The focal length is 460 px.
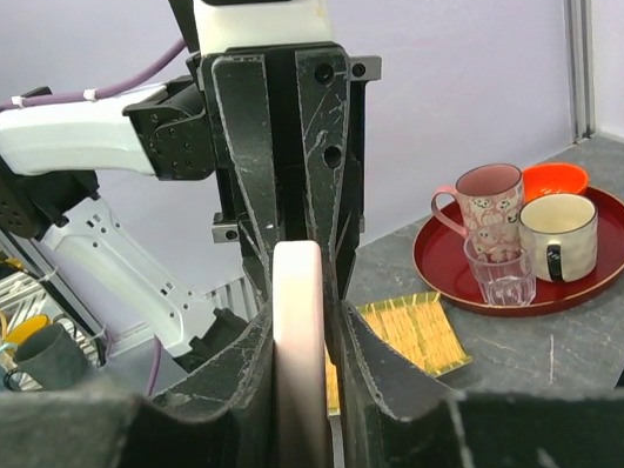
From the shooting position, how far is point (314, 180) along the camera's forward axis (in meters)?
0.184

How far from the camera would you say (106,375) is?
780mm

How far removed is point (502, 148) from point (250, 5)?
2.670ft

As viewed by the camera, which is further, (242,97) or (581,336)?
(581,336)

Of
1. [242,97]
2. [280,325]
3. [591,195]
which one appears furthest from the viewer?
[591,195]

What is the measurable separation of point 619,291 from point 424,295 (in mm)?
233

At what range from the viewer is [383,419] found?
0.196ft

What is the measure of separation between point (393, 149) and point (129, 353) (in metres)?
0.598

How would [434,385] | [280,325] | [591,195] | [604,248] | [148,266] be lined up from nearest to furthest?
1. [434,385]
2. [280,325]
3. [148,266]
4. [604,248]
5. [591,195]

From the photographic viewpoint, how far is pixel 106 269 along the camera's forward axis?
48.5cm

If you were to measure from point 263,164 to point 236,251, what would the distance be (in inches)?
27.21

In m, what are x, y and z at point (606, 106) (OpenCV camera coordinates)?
(0.546, -0.236, 0.843)

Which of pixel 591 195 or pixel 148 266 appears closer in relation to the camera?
pixel 148 266

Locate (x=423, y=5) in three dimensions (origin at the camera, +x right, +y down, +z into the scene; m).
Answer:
(0.181, -0.370, 0.747)

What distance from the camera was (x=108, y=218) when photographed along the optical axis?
0.492 metres

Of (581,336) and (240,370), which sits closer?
(240,370)

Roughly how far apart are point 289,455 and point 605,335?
21.02 inches

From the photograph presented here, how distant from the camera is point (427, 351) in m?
0.555

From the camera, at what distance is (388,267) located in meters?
0.750

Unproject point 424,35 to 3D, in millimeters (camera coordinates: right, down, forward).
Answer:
(188, -330, 769)

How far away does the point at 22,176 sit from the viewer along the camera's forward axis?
42.8cm

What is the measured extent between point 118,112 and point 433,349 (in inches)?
16.79

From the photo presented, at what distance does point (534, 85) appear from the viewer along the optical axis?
855 millimetres
